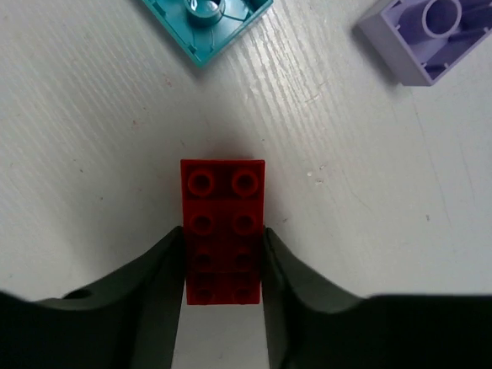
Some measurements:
- If the robot visits the red two-by-four studded plastic brick at (222,194) first and then the lavender plastic brick at (431,29), which way does it travel between them, left or right?
= right
- In the horizontal range covered by the red two-by-four studded plastic brick at (222,194) and the lavender plastic brick at (431,29), is the lavender plastic brick at (431,29) at the left or right end?
= right
